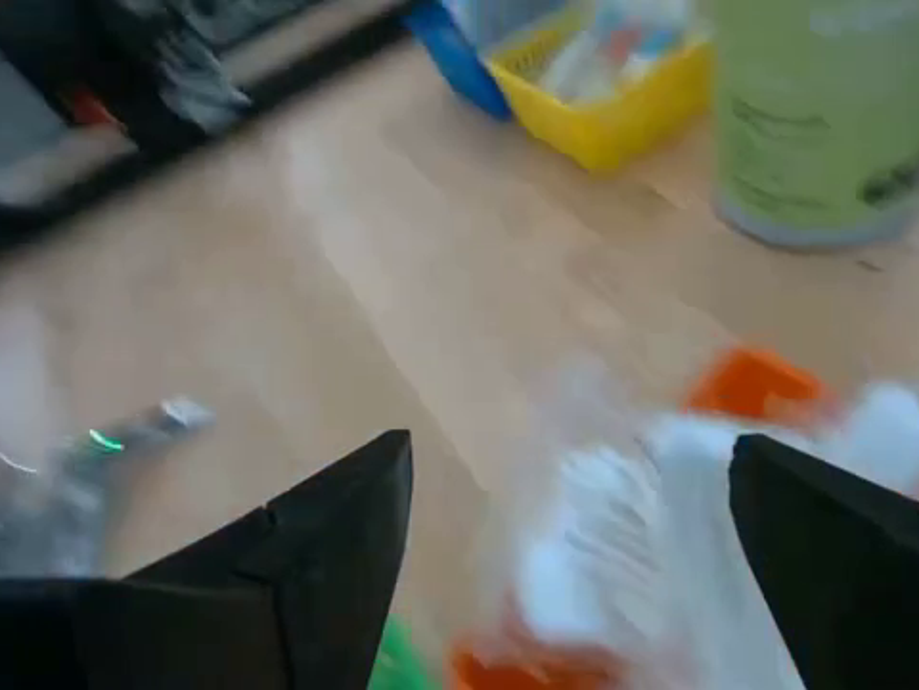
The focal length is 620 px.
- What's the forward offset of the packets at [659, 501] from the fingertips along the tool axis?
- Looks like 4.7 cm.
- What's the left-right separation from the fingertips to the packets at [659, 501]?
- For the packets at [659, 501]: 3.2 cm right.
